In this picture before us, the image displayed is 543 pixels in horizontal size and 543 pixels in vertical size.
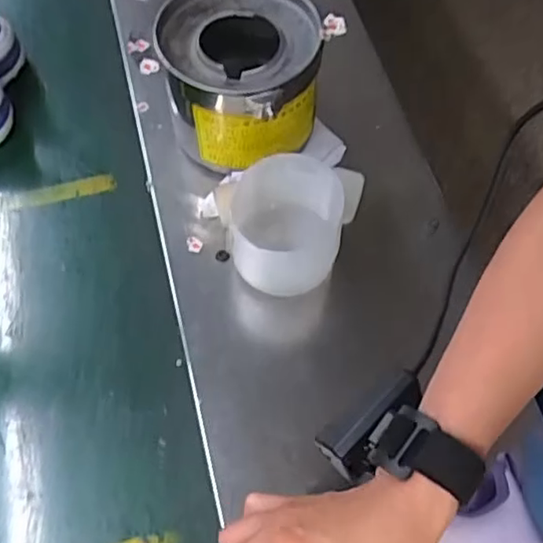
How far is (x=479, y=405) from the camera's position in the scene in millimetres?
323

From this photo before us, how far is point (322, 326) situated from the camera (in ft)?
1.74

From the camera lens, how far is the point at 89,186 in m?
0.63

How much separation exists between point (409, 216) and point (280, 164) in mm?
146

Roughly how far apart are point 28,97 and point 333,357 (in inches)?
18.03

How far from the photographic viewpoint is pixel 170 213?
584mm

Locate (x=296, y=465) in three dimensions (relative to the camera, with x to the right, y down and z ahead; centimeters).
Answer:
(2.0, 14.8, 46.9)

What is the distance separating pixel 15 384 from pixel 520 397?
407 millimetres

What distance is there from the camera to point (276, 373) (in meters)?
0.50

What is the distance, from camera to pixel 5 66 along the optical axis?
0.68 meters

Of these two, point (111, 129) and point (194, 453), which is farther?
point (111, 129)

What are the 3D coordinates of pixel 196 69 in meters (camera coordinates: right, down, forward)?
(-0.063, -0.170, 0.537)

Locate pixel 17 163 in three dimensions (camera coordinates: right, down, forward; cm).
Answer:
(-28.3, -11.9, 71.4)

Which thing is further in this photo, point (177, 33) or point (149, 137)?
point (149, 137)

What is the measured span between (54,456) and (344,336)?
10.07 inches

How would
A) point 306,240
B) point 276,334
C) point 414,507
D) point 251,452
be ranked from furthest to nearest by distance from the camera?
point 306,240 > point 276,334 > point 251,452 > point 414,507

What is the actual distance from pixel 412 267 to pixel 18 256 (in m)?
0.36

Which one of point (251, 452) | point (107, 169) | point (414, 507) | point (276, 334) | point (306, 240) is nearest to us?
point (414, 507)

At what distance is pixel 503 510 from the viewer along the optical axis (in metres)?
0.39

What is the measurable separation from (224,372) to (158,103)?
285mm

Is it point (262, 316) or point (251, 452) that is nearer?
point (251, 452)

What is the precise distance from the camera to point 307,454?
47.2cm

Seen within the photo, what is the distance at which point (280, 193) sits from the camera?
1.790 feet
